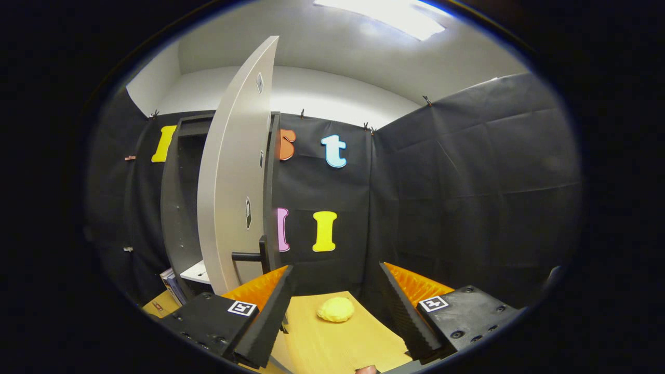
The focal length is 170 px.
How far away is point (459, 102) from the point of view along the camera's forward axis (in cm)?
53.4

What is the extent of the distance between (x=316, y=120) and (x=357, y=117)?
14.24 inches

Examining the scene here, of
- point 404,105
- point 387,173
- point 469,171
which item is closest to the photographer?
point 469,171

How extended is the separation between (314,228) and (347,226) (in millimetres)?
215

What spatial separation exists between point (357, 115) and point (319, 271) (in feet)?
4.38

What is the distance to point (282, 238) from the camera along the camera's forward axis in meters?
0.89

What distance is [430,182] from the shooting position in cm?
72.2

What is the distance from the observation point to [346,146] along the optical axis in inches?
43.47

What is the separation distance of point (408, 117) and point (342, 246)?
1.01 m

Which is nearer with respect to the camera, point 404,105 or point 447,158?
point 447,158

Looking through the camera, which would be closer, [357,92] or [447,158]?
[447,158]

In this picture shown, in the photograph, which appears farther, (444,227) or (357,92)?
(357,92)

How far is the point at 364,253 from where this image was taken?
106.0 centimetres

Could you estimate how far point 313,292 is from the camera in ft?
2.99

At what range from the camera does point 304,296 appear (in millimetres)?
756

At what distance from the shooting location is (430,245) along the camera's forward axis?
2.193ft

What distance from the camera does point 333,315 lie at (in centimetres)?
50.0

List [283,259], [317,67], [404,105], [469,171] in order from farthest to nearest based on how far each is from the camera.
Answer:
[404,105] → [317,67] → [283,259] → [469,171]

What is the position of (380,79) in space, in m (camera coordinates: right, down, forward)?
(0.501, -1.350, 1.369)

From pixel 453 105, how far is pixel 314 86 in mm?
1095

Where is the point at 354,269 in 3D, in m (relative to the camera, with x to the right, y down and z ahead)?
(0.139, 0.603, 1.023)

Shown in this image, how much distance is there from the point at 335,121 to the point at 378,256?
1089mm

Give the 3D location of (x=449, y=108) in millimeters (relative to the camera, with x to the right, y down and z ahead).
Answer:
(581, -471, 593)
